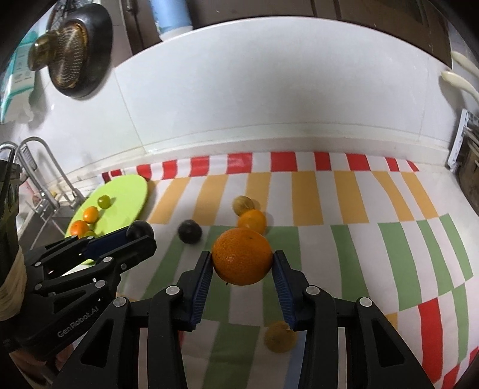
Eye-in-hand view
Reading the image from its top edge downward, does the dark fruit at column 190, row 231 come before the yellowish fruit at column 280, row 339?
yes

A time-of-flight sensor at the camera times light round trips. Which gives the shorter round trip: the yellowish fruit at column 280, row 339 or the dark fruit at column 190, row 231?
the yellowish fruit

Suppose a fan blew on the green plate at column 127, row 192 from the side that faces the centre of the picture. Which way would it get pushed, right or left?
left

